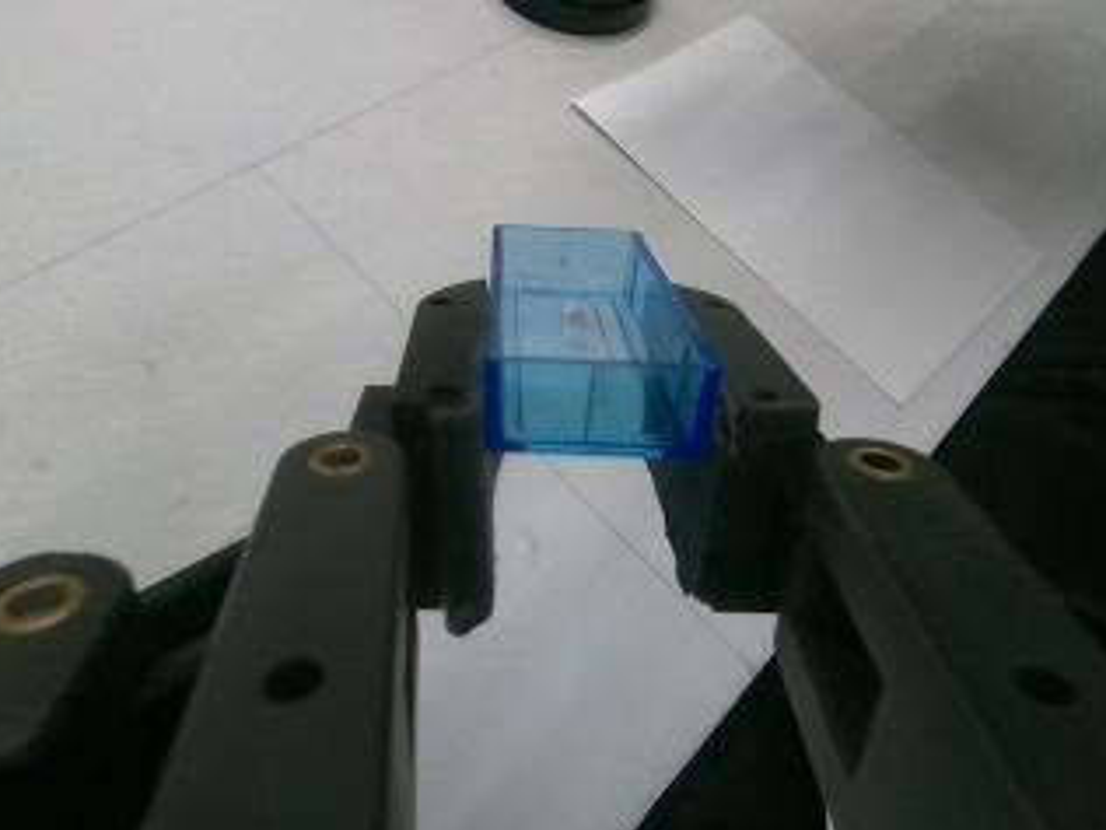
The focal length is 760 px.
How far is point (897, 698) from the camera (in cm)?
6.0
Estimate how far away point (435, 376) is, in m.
0.088
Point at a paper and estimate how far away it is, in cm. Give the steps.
Position in the image: (887, 253)
Endpoints: (672, 55), (971, 330)
Size in the image = sqrt((971 - 672)**2 + (330 - 55)**2) = 406 px
Actual size ~ 14.8 cm
Distance from the camera = focal length * actual size / size in the image = 760 * 14.8 / 406 = 27.7 cm
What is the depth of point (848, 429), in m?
0.223
